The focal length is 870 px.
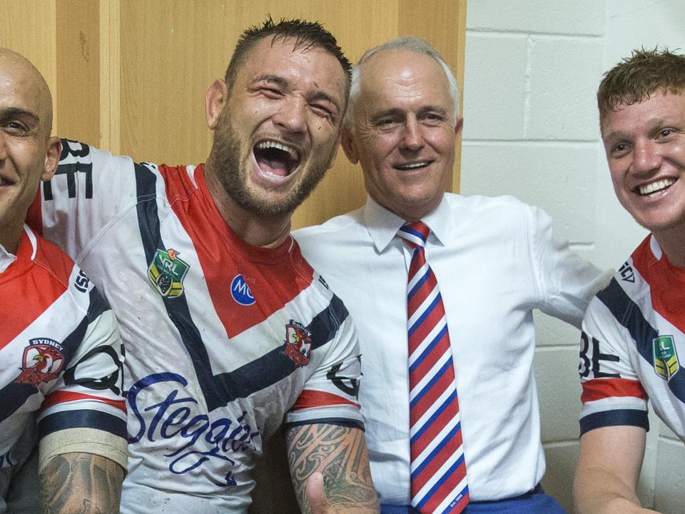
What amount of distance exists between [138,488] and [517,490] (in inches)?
30.8

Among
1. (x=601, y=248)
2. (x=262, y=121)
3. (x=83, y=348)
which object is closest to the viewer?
(x=83, y=348)

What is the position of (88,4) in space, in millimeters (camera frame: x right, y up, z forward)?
(-585, 582, 1975)

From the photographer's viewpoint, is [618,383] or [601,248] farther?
[601,248]

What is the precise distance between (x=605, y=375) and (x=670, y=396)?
0.12 metres

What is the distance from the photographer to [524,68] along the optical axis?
227 centimetres

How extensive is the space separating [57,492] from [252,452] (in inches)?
17.6

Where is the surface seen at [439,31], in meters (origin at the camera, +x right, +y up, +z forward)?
(0.24, 0.56, 2.18)

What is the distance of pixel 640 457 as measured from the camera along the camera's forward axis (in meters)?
1.70

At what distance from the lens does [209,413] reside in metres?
1.55

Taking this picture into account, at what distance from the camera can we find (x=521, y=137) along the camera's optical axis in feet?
7.51

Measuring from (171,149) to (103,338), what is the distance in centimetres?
81

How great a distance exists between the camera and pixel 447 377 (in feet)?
5.91

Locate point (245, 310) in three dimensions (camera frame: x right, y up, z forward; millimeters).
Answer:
(-179, -97, 1583)

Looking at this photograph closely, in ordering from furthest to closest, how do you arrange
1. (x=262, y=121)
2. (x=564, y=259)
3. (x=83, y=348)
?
(x=564, y=259) > (x=262, y=121) > (x=83, y=348)

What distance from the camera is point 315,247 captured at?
74.1 inches

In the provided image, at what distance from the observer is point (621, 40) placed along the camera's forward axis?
2.34 meters

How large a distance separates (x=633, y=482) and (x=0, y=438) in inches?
44.5

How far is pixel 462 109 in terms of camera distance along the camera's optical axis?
2.19 meters

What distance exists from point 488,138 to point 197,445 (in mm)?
1155

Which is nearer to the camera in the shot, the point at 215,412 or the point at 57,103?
the point at 215,412

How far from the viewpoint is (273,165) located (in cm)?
167
